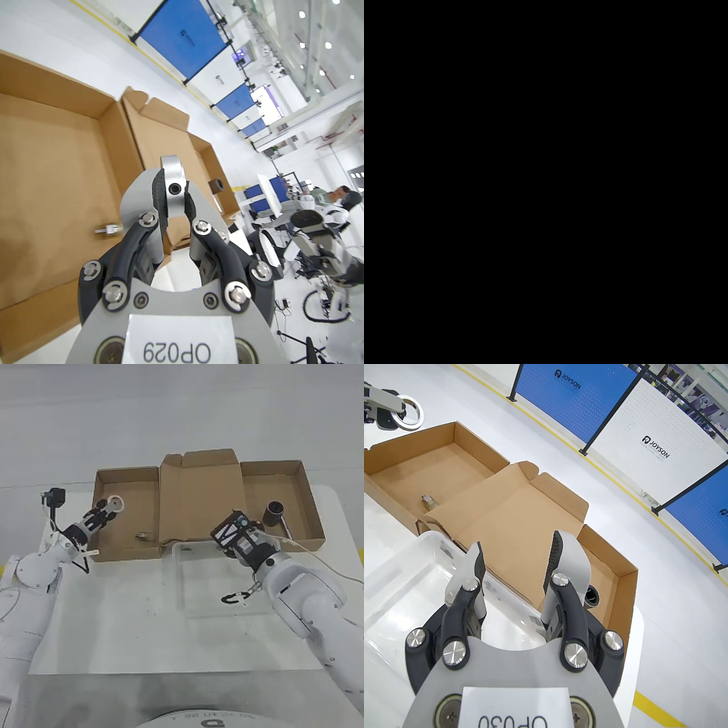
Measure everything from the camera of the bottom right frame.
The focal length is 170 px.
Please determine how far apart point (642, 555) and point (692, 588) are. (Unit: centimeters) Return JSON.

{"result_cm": 85.1}

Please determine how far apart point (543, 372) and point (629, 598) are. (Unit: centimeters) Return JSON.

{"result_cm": 294.3}

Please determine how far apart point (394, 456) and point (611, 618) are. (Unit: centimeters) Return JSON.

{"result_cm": 68.5}

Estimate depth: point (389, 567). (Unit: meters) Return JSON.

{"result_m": 0.206}

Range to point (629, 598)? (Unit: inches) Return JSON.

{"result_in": 18.8}

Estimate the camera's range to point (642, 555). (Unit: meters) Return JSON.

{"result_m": 2.006}

